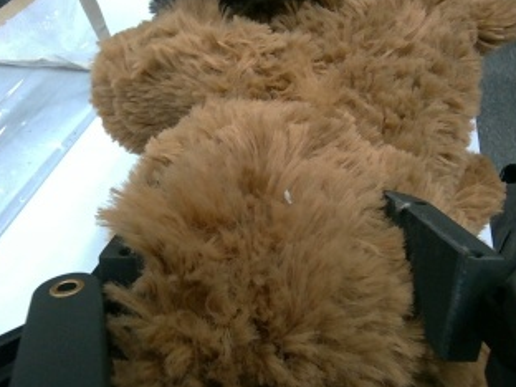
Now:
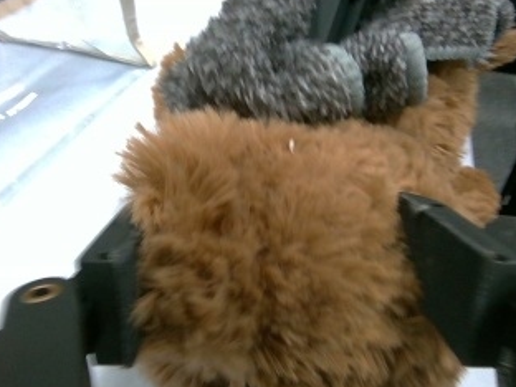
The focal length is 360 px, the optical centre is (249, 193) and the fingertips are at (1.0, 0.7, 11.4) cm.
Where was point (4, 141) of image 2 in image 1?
out of view
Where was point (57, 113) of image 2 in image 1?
[40, 136]
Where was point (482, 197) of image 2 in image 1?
[484, 190]
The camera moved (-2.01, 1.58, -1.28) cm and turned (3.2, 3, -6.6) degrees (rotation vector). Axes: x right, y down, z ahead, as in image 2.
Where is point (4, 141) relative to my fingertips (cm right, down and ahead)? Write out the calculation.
Match in image 1: out of view, so can't triangulate
Estimated depth ≈ 27.4 cm
Right of the camera ≈ -18.9 cm
Down from the camera ≈ -4.0 cm
From the fingertips = (right, down, depth) − fingertips = (-18.9, -4.0, 27.4) − (1.0, 0.7, 11.4) = (-19.9, -4.7, 16.0) cm
Would closing now pinch that exact spot? no
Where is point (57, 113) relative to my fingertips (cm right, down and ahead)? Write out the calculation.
Match in image 1: (40, 136)
Lens distortion: small
Without the rotation = (40, 136) rotated by (-3.2, -3, 6.6) degrees = (23, 130)
Shift in x = 23 − 57 = -34 px
Pixels from centre = 23 − 249 = -226 px
Depth = (focal length × move right − pixels from centre × move ahead) / shift = (360 × (-2.01) − (-226) × (-1.28)) / (-34) = (-723.6 − 289.28) / (-34) = -1012.88 / (-34) = 29.8 cm
Right of the camera ≈ -16.1 cm
Down from the camera ≈ -6.7 cm
From the fingertips = (right, down, depth) − fingertips = (-16.1, -6.7, 29.8) − (1.0, 0.7, 11.4) = (-17.1, -7.4, 18.4) cm
Would closing now pinch that exact spot? no
